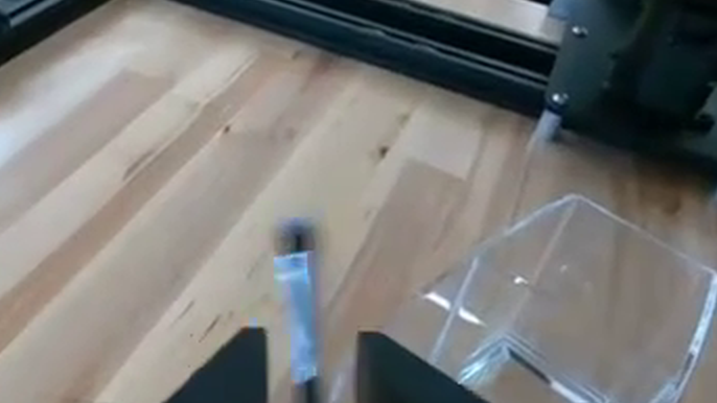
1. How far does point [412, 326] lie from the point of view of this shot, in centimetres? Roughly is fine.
Roughly 30 cm
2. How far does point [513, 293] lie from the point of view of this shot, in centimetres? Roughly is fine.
Roughly 33 cm
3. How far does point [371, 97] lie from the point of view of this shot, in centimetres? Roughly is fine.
Roughly 44 cm
